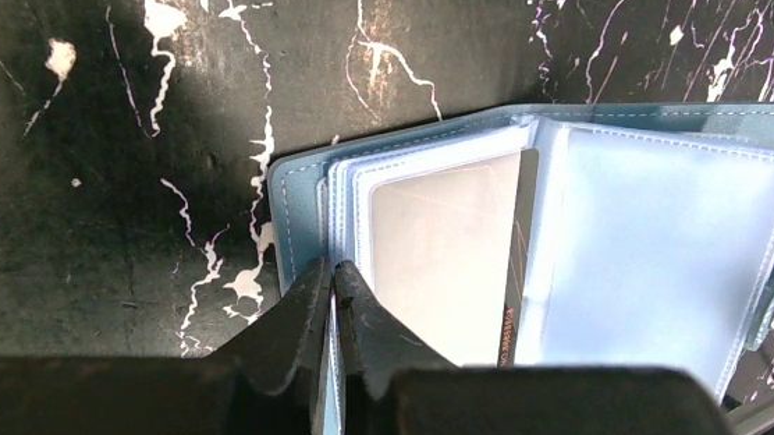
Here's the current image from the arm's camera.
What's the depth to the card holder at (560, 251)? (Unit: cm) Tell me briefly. Maybe 17.3cm.
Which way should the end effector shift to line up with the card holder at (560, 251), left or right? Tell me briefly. Should be right.
